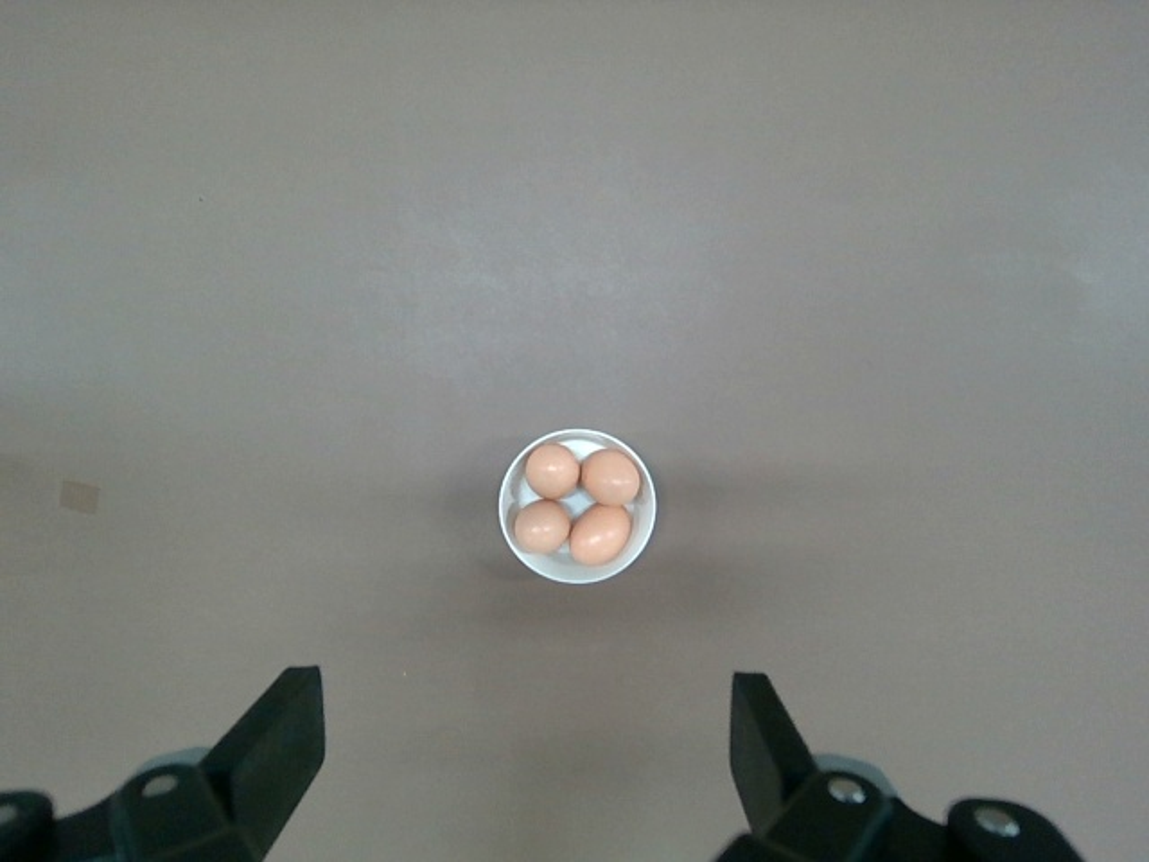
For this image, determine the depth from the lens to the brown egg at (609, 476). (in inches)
Approximately 20.6 in.
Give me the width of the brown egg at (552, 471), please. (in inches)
1.6 in, roughly.
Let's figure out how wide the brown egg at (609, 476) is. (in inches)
Roughly 1.5 in.
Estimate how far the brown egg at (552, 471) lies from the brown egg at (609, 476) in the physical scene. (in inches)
Around 1.7 in.
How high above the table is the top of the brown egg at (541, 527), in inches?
It reaches 2.1 in.
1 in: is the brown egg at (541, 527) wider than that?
Yes.
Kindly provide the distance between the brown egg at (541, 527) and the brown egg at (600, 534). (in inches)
About 1.8 in.
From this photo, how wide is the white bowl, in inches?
It measures about 4.8 in.
